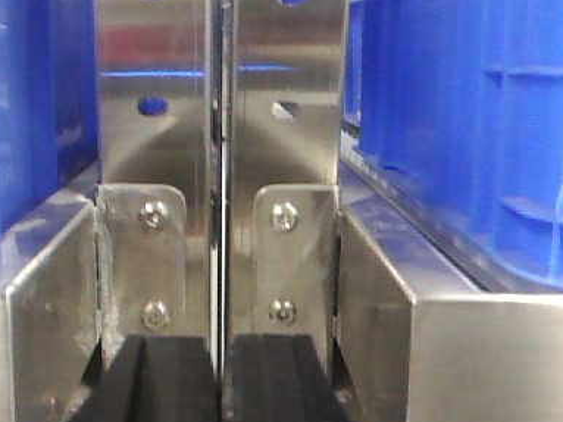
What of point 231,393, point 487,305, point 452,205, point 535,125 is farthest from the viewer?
point 452,205

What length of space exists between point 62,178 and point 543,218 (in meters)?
0.228

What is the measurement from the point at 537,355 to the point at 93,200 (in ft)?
0.632

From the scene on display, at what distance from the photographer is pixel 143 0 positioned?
0.937 feet

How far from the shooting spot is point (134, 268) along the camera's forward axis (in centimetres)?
33.1

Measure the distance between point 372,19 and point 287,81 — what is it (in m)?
0.228

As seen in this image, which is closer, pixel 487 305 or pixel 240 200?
pixel 487 305

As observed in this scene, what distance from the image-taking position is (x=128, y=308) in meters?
0.337

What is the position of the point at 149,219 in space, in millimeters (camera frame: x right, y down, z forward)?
(-59, 4, 321)

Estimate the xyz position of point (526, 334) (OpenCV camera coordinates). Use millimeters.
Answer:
(72, 37, 229)

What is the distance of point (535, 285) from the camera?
259mm

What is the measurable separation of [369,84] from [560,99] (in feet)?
0.896

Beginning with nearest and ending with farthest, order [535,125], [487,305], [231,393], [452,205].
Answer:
1. [231,393]
2. [487,305]
3. [535,125]
4. [452,205]

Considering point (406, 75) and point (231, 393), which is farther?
point (406, 75)

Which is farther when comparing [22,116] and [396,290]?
[22,116]

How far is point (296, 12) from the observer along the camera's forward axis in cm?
29.6

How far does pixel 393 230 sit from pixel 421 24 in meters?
0.104

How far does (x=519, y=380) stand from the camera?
0.226 metres

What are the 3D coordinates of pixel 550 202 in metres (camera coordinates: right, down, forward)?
(0.098, -0.004, 0.280)

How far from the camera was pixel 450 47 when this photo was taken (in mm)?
328

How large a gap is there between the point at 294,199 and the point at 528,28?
0.116 m

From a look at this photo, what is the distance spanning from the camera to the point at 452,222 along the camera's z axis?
353mm

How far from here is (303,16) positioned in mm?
297
